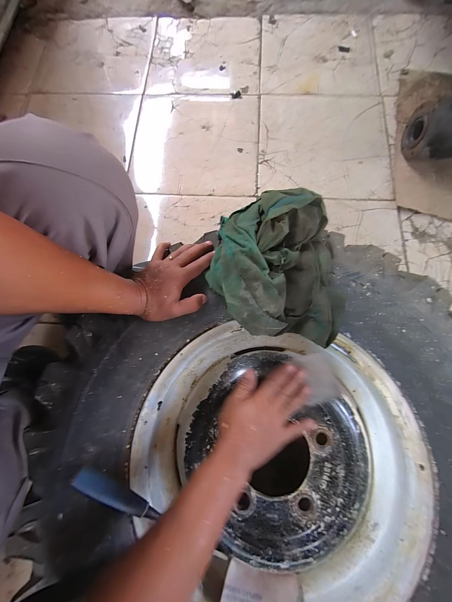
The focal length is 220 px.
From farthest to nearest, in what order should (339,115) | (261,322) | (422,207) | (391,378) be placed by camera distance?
(339,115)
(422,207)
(391,378)
(261,322)

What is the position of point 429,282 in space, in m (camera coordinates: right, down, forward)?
(0.345, -0.032, 0.361)

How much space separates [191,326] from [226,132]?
0.684m

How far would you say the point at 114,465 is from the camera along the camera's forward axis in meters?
0.328

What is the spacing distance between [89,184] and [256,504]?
0.478 m

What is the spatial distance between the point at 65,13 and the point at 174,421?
1594 mm

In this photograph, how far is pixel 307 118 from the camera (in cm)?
68.8

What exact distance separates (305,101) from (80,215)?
2.899 feet

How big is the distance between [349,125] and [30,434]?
1.097 m

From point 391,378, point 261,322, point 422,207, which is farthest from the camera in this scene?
point 422,207

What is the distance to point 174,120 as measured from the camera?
2.330 ft

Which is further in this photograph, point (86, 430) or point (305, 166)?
point (305, 166)

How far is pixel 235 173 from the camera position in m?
0.658

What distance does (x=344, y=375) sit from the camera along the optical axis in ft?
1.281

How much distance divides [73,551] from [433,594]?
0.472 meters

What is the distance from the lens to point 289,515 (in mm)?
335

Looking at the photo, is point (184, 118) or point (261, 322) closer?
point (261, 322)

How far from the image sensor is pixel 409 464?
331mm

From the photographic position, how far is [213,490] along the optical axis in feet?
0.846

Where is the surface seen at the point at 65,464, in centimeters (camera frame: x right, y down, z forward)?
(-22.7, 23.1, 31.4)

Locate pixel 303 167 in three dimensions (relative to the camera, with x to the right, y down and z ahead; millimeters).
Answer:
(238, -412, 658)

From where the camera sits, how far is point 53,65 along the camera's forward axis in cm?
89.2

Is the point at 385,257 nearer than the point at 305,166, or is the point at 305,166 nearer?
the point at 385,257
